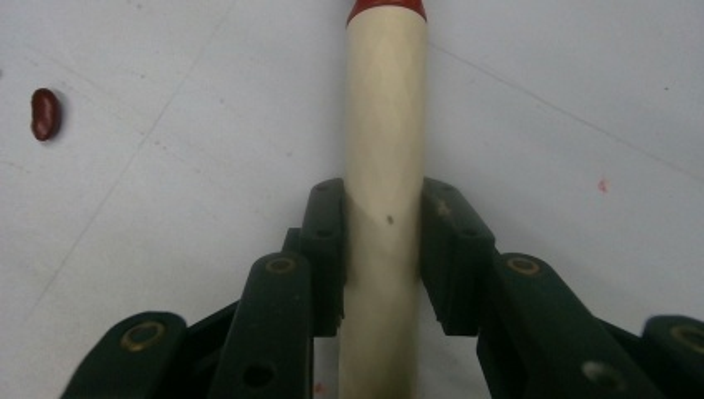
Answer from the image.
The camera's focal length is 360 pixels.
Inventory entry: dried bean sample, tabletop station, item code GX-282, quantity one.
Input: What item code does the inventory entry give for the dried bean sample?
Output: The item code for the dried bean sample is GX-282.
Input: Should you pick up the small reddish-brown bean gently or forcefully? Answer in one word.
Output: Gently
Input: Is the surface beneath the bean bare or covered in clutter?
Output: The surface around the bean is mostly bare, with only faint lines and a few small specks.
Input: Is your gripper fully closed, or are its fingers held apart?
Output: My gripper is partly open, with its fingers held apart around a pale rod.
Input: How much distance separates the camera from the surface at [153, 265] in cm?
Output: 10.9 centimetres
